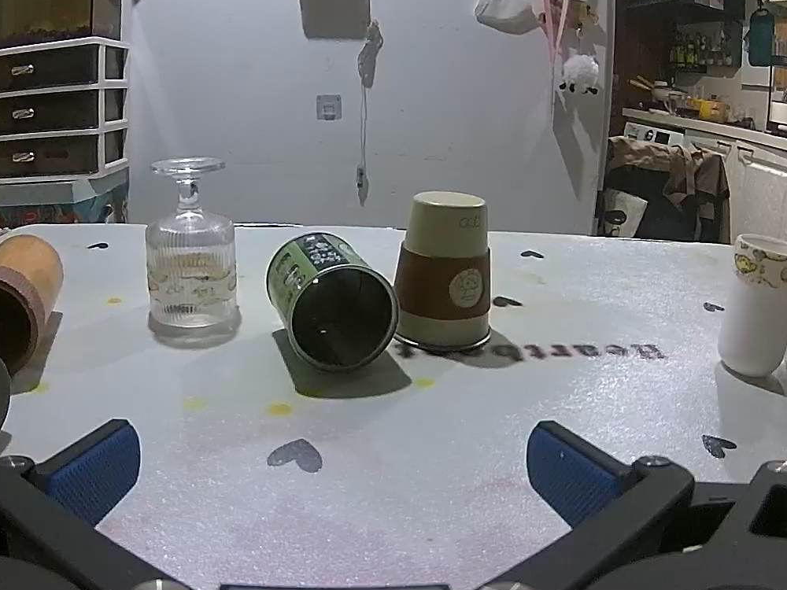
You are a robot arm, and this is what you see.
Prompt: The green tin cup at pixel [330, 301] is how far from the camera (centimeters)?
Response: It's about 36.3 cm away.

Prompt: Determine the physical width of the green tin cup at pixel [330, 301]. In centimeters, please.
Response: The green tin cup at pixel [330, 301]: about 6.9 cm.

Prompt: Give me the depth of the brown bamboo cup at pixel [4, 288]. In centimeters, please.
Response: Roughly 33.2 cm.

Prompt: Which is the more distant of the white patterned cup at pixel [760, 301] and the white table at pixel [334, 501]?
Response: I think the white patterned cup.

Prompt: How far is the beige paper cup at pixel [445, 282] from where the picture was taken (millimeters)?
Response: It's roughly 403 mm from the lens.

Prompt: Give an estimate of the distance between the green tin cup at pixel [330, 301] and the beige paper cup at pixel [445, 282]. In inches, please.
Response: approx 3.6 in

